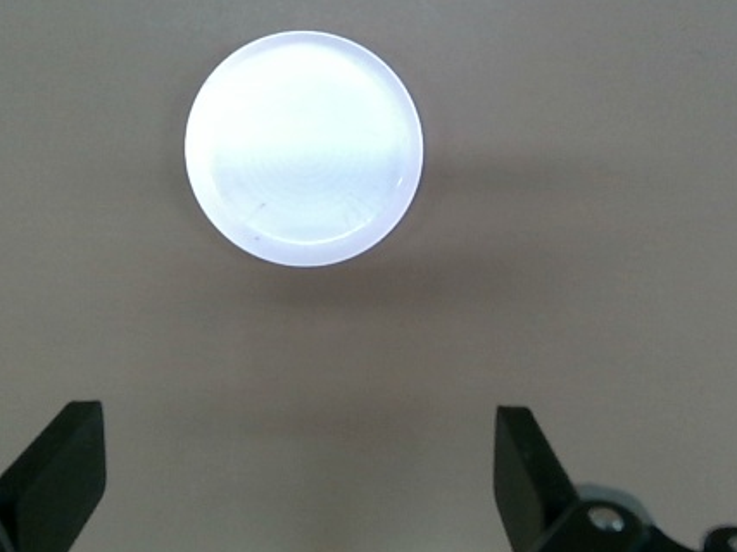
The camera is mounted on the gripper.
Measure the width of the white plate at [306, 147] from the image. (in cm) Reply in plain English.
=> The span of the white plate at [306, 147] from edge to edge is 18.3 cm.
